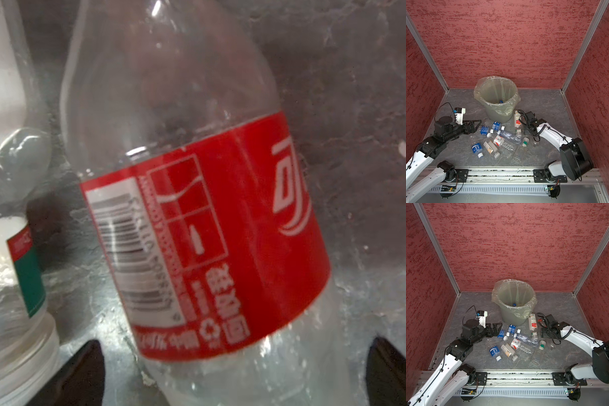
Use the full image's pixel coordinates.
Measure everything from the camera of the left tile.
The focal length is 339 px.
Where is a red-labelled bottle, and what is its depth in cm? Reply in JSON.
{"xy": [213, 219], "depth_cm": 7.5}
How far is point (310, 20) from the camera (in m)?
0.130
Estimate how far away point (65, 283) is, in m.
0.141
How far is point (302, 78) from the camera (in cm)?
13.2
